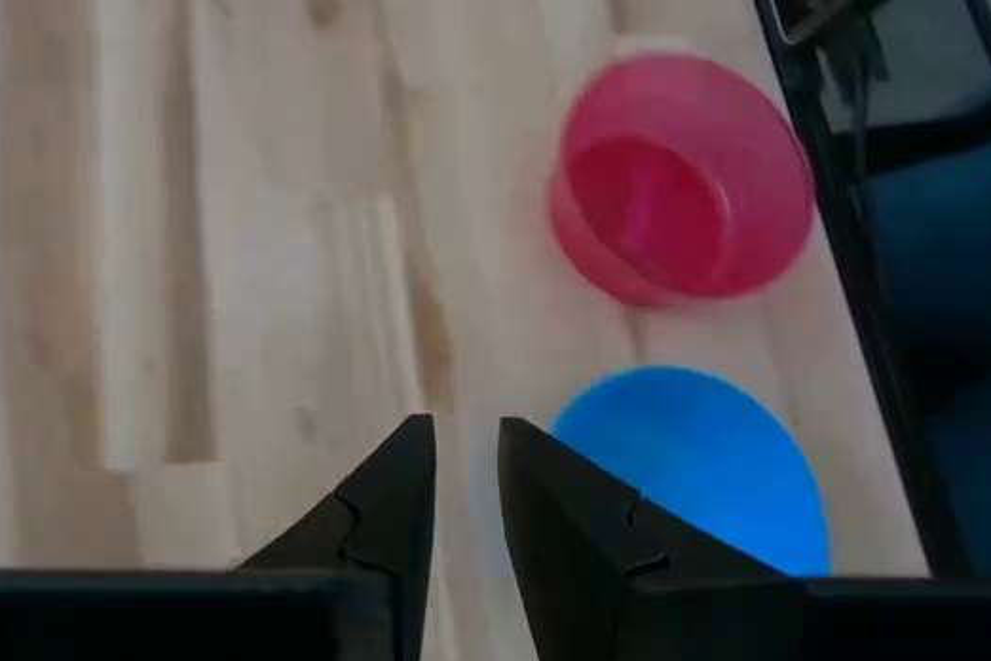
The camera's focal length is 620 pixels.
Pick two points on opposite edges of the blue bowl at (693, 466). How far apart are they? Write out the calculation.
True span ≈ 10.2 cm
Edge pixels: (600, 382), (827, 530)
Span in pixels = √((827 − 600)² + (530 − 382)²) = 271 px
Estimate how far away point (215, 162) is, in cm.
28.6
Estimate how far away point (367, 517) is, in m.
0.07
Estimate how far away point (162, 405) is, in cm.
25.5
